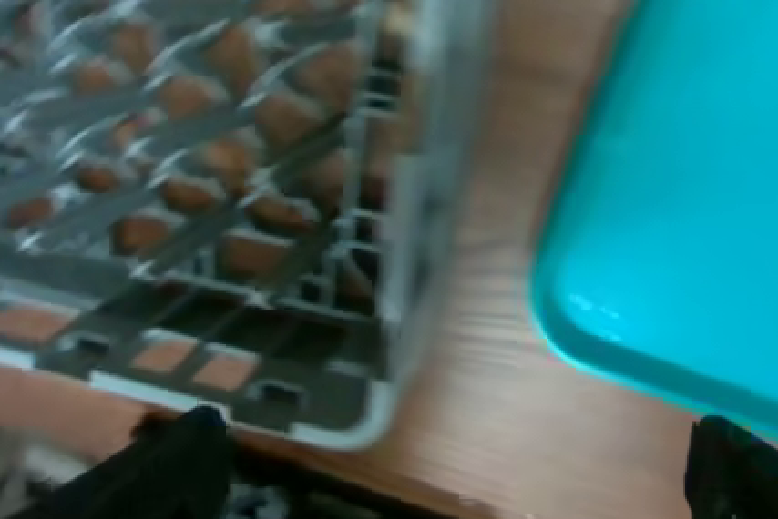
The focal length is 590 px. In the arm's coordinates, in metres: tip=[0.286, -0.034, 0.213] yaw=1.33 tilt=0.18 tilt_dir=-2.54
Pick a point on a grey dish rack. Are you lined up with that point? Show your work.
Grey dish rack: pixel (152, 121)
Going straight down, the gripper lands at: (517, 155)
Gap right in the picture ≈ -0.192 m
Gap up in the picture ≈ 0.014 m
Picture right, in the arm's axes = (cos(yaw), sin(yaw)) = (cos(1.33), sin(1.33)) = (0.238, 0.971)
Picture up, in the arm's axes = (-sin(yaw), cos(yaw)) = (-0.971, 0.238)
Move = gap right · picture right + gap up · picture up = -0.192 · (0.238, 0.971) + 0.014 · (-0.971, 0.238) = (-0.059, -0.183) m
Goal = tip + move = (0.286, -0.034) + (-0.059, -0.183) = (0.227, -0.217) m
Distance to move = √((-0.059)² + (-0.183)²) = 0.192 m
Lined up (within 0.02 m)? 0.192 ≥ 0.02, so no
